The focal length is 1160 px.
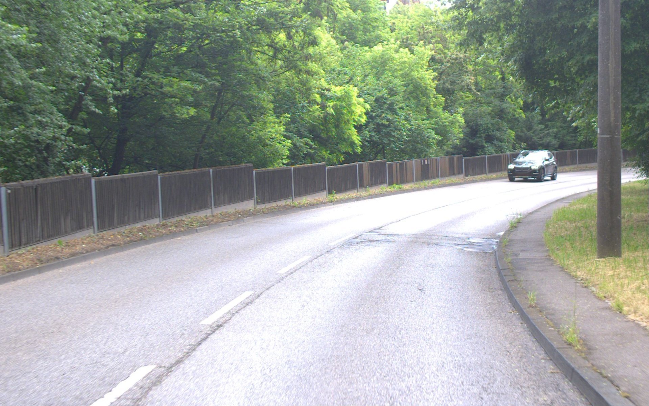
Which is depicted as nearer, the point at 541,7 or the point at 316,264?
the point at 316,264

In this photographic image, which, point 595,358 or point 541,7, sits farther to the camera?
point 541,7

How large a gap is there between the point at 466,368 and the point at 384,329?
2253mm

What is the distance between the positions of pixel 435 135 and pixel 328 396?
151ft

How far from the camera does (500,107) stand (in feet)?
223

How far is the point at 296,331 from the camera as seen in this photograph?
455 inches

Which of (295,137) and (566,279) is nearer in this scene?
(566,279)

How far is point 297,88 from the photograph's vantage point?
140 feet

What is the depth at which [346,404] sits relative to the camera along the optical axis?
7907 millimetres

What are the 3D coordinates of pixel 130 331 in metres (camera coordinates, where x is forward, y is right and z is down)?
(11.30, -1.87, 1.28)

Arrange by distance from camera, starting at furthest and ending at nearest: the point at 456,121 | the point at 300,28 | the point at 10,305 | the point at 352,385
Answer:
1. the point at 456,121
2. the point at 300,28
3. the point at 10,305
4. the point at 352,385

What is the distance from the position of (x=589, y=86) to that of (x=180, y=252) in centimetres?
1005

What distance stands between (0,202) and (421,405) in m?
10.0

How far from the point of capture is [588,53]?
22.2 metres

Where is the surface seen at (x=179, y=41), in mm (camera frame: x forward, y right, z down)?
(30160, -3728, -4064)

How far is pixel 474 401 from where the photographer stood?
8174mm

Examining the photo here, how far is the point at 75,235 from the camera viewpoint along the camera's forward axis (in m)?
19.4

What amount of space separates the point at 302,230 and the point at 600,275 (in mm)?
12033

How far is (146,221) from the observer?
912 inches

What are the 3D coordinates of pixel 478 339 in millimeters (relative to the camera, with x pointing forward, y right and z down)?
(11330, 1528, 1361)

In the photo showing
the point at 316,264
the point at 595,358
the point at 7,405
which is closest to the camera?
the point at 7,405

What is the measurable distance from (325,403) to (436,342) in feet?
10.5

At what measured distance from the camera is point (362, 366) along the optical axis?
9617 mm
